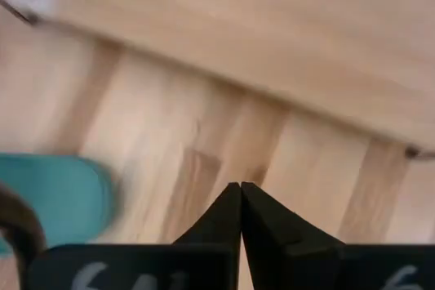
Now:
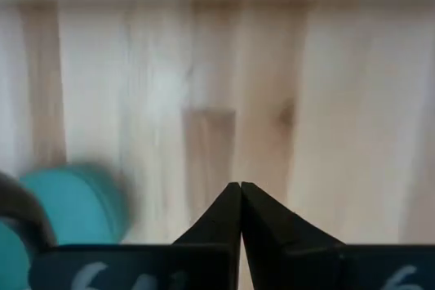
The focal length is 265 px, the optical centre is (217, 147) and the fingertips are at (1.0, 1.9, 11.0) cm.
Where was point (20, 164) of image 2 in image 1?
[40, 146]
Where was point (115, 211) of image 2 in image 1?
[108, 207]
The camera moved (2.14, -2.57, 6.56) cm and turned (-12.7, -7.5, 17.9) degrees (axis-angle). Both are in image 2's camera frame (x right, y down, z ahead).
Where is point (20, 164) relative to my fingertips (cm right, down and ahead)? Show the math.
Match in image 1: (40, 146)
Lens distortion: small
With the camera's turn undone = (40, 146) rotated by (12.7, 7.5, -17.9) degrees = (84, 136)
Shift in x = 84 - 20 = 64 px
Pixels from centre = 84 - 217 = -133 px
Depth = (focal length · move right - pixels from centre · move ahead) / shift = (265 · 2.14 - (-133) · 6.56) / 64 = (567.1 - (-872.48)) / 64 = 1439.58 / 64 = 22.5 cm
Right of the camera ≈ -16.9 cm
Down from the camera ≈ 1.4 cm
From the fingertips = (right, down, depth) - fingertips = (-16.9, 1.4, 22.5) - (1.0, 1.9, 11.0) = (-17.9, -0.5, 11.5) cm
Would closing now pinch that exact spot? no
